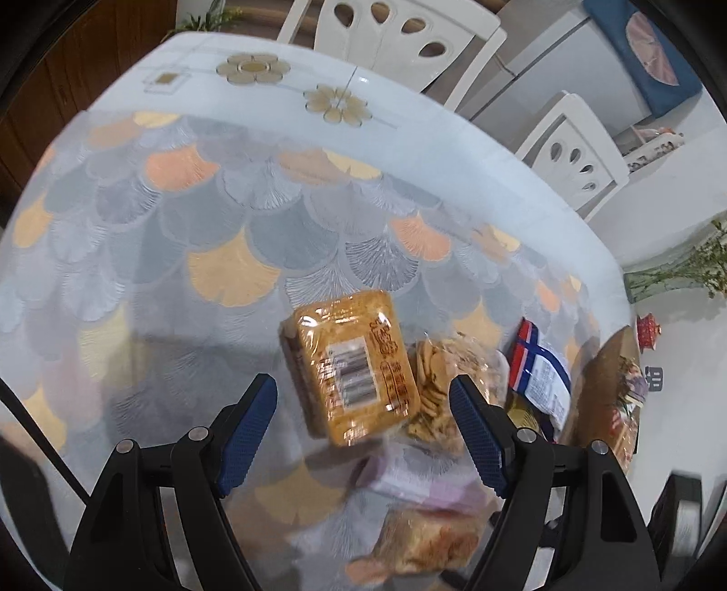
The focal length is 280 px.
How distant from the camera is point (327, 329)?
0.452 feet

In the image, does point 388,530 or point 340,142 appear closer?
point 388,530

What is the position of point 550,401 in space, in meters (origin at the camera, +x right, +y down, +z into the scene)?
(0.162, 0.083, 0.189)

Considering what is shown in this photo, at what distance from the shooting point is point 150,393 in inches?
4.73

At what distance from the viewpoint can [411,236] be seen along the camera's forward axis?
0.21 metres

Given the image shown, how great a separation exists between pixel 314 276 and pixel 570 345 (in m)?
0.33

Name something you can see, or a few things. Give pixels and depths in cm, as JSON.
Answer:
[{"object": "orange biscuit pack", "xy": [351, 368], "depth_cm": 13.7}]

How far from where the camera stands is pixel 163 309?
0.440 ft

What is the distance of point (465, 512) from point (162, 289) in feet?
0.93

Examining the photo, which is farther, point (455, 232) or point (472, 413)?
point (455, 232)

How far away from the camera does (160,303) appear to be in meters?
0.13

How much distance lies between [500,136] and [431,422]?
112.1cm

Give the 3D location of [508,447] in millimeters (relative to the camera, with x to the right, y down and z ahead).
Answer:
(43, 42, 66)

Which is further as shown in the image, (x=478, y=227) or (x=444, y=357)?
(x=478, y=227)

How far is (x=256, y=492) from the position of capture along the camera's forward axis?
0.13 metres

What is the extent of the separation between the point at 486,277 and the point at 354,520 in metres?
0.23

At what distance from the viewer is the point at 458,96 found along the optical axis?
1.344 ft

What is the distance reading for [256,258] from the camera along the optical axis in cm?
16.3
